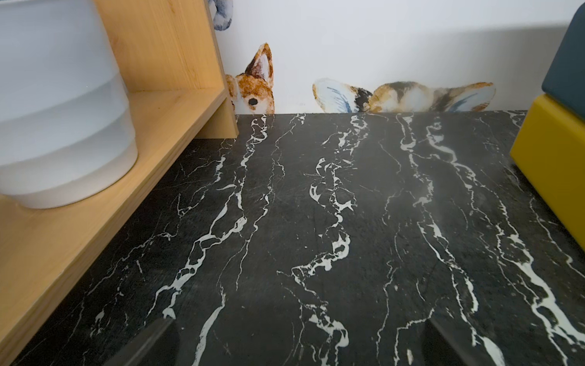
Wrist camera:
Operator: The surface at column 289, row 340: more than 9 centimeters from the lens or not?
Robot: yes
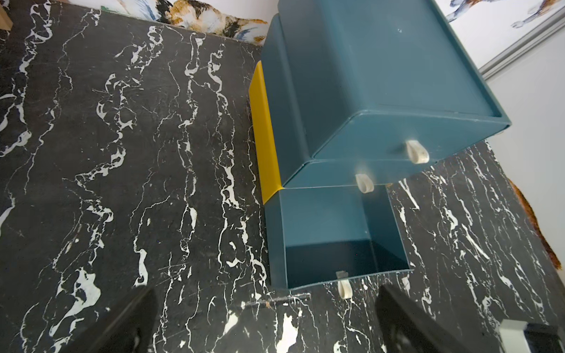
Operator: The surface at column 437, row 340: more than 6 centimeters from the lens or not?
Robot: yes
